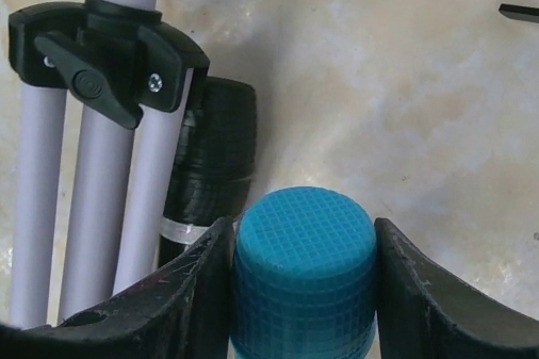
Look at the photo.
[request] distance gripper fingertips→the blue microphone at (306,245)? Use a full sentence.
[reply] The distance from the fingertips to the blue microphone at (306,245) is 3.1 centimetres.
